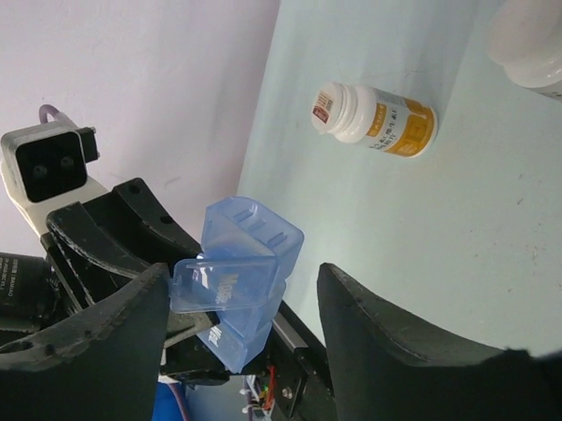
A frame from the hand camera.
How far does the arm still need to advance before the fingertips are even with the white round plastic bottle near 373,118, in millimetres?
189 millimetres
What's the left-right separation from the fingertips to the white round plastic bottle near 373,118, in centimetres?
10 centimetres to the right
